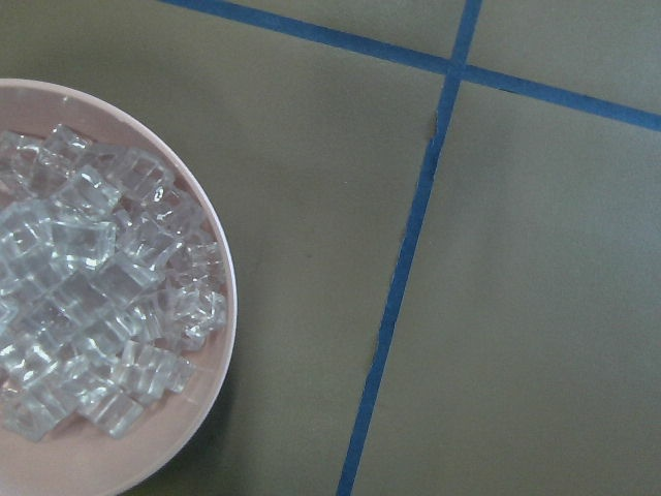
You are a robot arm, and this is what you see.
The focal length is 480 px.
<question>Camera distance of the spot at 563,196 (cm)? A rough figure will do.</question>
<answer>31 centimetres</answer>
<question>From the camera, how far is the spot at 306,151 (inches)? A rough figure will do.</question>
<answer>12 inches</answer>
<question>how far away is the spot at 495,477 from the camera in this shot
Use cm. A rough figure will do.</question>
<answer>33 centimetres</answer>
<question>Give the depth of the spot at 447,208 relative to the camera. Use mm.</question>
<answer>313 millimetres</answer>
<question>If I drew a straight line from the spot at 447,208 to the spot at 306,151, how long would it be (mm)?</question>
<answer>99 millimetres</answer>
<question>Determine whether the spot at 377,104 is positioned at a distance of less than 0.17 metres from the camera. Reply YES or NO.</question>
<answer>NO</answer>
